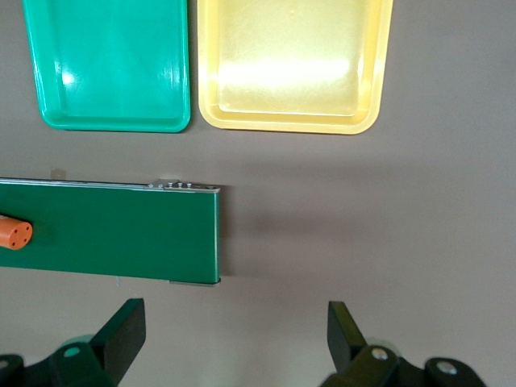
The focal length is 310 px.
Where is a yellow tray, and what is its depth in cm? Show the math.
Pixel: (287, 64)
Opposite edges: (199, 67), (384, 67)
Size in pixels = 384 - 199 = 185 px
Actual size: about 26.6 cm
Distance = focal length * actual size / size in pixels = 310 * 26.6 / 185 = 44.6 cm
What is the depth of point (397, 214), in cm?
50.9
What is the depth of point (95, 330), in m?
0.637
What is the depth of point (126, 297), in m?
0.608
